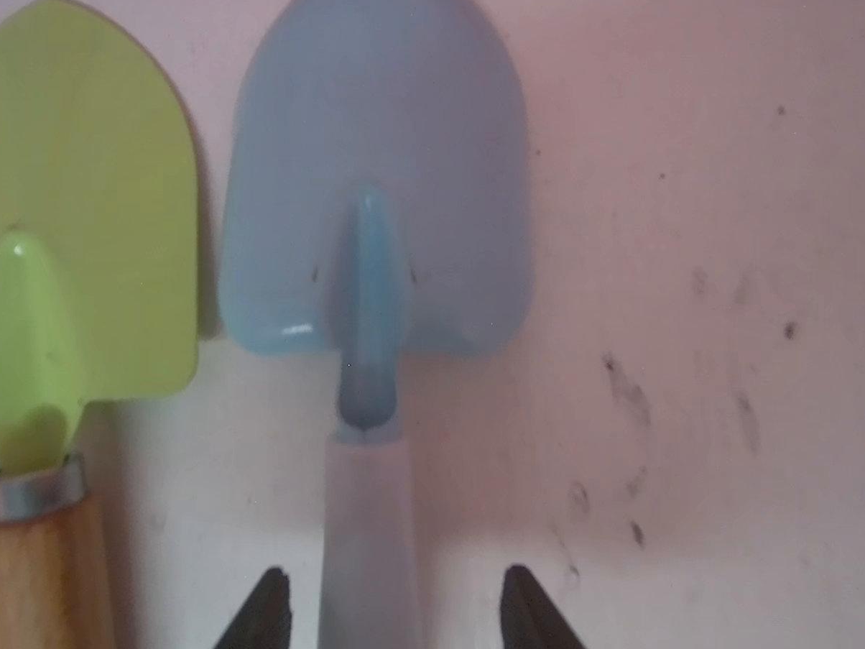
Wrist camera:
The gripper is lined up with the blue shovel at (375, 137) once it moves 0.4cm to the left and 7.6cm up.
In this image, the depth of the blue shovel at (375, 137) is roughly 9.6cm.
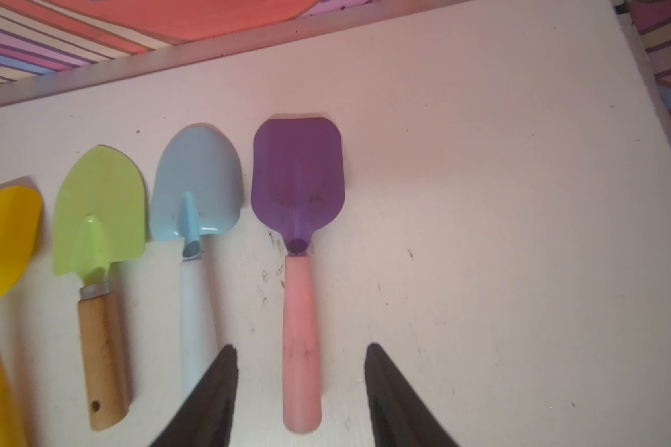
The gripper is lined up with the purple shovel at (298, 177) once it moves 0.2cm to the left and 2.2cm up.
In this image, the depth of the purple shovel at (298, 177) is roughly 18.8cm.
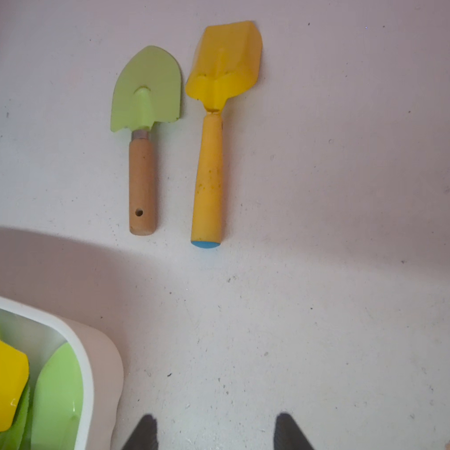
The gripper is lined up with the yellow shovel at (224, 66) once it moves 0.6cm to the right and 11.4cm up.
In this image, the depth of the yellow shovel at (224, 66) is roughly 25.2cm.
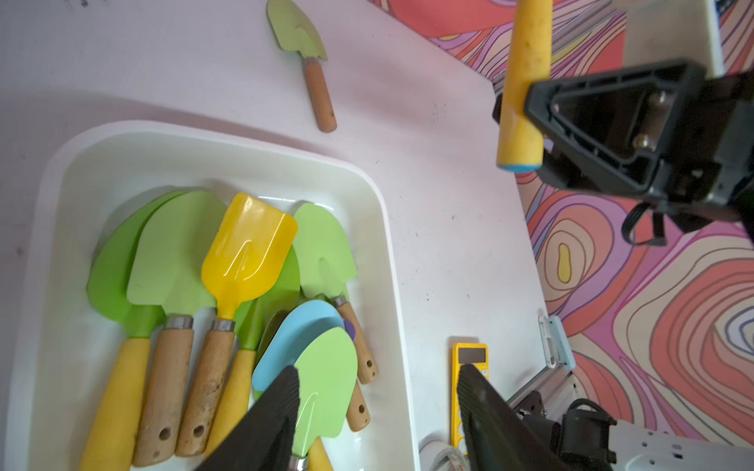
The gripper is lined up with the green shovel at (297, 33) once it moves 10.4cm to the left and 15.0cm up.
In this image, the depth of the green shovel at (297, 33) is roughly 34.0cm.
